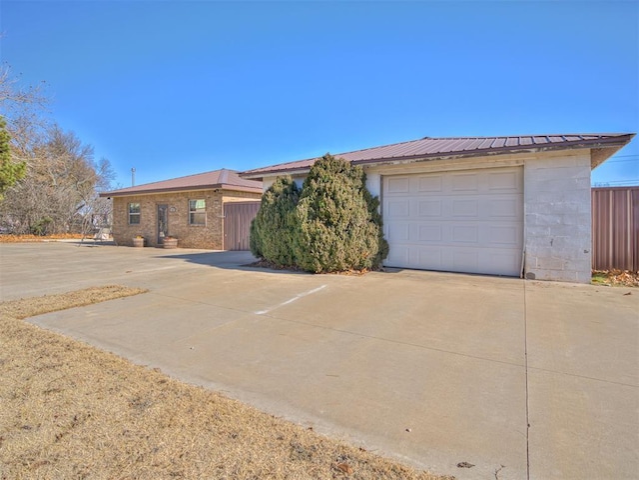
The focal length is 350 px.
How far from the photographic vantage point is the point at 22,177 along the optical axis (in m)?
14.1

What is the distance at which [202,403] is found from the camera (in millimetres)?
2713

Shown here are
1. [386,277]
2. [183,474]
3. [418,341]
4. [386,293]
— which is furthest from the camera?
[386,277]

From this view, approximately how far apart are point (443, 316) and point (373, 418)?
291 cm

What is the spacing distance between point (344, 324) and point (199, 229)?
14150 mm

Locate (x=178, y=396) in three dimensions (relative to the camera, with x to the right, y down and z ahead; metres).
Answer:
(-1.15, 1.27, 2.83)

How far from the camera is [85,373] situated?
3256 millimetres

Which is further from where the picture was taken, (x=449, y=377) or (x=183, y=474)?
(x=449, y=377)

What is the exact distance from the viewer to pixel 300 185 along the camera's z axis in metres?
10.6

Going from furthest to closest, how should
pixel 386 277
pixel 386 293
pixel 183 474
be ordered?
1. pixel 386 277
2. pixel 386 293
3. pixel 183 474

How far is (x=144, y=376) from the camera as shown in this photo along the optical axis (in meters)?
3.21

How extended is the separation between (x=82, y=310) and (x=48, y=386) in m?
2.95

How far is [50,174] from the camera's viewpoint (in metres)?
26.3

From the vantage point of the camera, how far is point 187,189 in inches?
672

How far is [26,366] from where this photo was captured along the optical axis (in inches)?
135

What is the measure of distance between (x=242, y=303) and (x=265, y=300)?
1.34 ft

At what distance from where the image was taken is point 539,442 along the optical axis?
226 centimetres

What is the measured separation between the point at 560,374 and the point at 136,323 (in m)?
5.13

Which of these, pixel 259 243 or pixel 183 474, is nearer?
pixel 183 474

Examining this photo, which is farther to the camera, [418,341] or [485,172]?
[485,172]

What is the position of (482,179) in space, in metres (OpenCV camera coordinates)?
(3.92, -1.45, 8.37)

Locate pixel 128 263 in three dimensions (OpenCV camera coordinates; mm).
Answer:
(-6365, 781, 11594)

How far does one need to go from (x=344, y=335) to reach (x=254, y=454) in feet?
7.85
